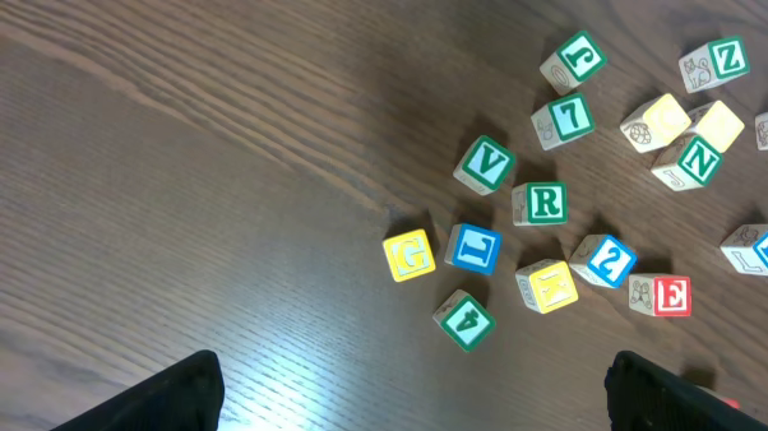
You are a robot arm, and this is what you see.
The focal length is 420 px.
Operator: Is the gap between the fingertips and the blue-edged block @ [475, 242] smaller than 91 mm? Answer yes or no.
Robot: No.
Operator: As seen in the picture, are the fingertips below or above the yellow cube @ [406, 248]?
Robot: Below.
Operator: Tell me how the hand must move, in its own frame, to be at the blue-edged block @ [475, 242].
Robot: 45 mm right; 63 mm down; 185 mm forward.
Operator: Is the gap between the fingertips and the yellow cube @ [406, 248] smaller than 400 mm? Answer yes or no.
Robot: Yes.
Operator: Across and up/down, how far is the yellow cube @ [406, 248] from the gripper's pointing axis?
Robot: 3 mm left; 64 mm down.
